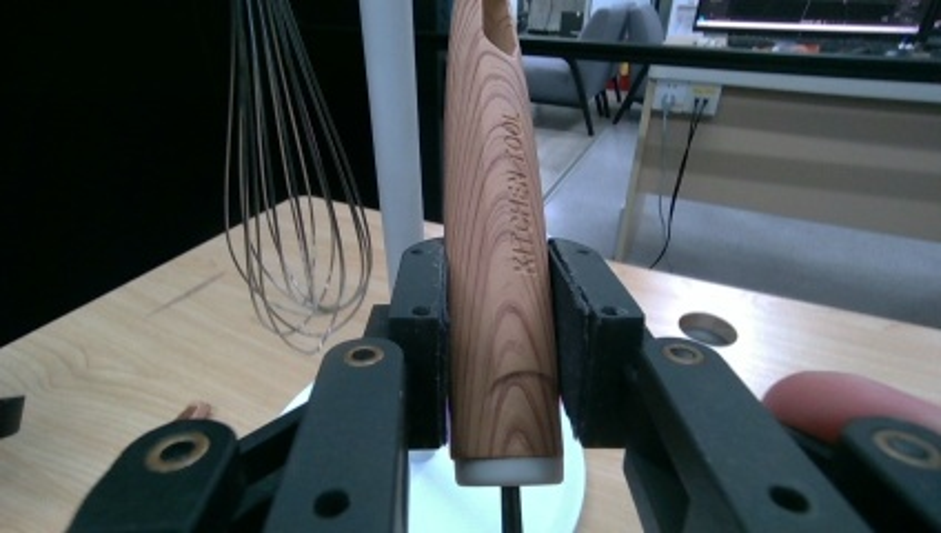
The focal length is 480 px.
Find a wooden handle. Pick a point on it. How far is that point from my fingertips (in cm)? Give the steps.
Where the fingertips would meet: pixel (507, 294), depth ~ 11.2 cm
Wooden handle: pixel (504, 383), depth ~ 8.5 cm
Ahead = object depth - fingertip depth = 8.5 - 11.2 = -2.7 cm
Right of the fingertips ~ -0.3 cm
Down from the fingertips ~ 1.4 cm
Total distance = sqrt(ahead**2 + right**2 + down**2) = sqrt((-2.7)**2 + (-0.3)**2 + 1.4**2) = 3.1 cm
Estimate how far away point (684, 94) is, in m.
1.340
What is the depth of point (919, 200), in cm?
126.7
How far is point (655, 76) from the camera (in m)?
1.346
